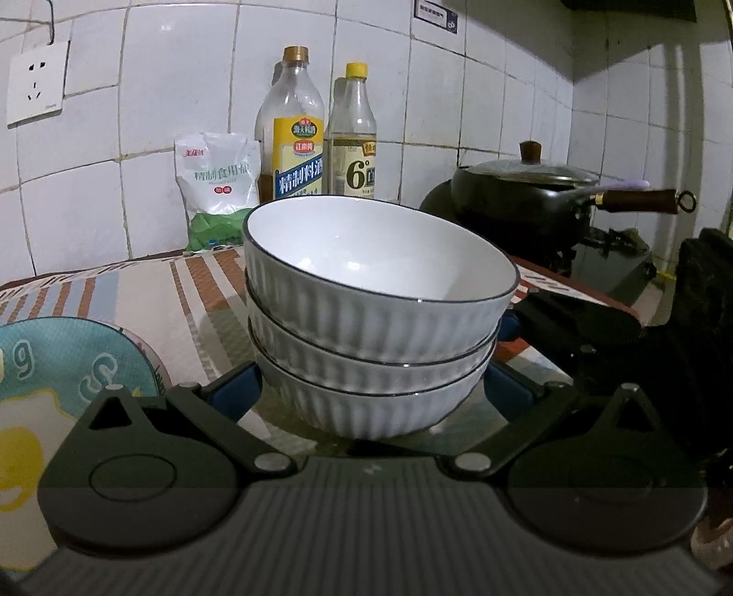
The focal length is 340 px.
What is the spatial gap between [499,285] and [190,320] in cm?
23.0

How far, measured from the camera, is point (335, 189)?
1.554ft

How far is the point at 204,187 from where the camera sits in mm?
379

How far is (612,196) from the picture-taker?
38.1cm

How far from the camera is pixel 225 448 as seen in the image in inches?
2.47

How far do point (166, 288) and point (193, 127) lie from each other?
0.216 meters

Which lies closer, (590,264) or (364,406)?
(364,406)

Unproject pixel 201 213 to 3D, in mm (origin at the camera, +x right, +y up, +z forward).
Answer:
(-204, 83, 377)

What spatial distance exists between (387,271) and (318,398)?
10.2 centimetres

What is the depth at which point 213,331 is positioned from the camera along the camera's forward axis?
24.1cm

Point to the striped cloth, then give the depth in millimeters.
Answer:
(138,294), 282 millimeters

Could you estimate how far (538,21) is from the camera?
0.660m

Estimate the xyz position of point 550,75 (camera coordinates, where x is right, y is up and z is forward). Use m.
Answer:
(0.537, 0.610, 0.769)

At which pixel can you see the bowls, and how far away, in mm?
[380,317], 98 mm

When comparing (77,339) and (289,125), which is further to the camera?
(289,125)

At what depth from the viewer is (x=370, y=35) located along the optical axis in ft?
1.469

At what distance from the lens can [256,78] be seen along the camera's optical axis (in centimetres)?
38.5

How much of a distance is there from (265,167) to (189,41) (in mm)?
210

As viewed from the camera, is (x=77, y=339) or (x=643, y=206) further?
(x=643, y=206)
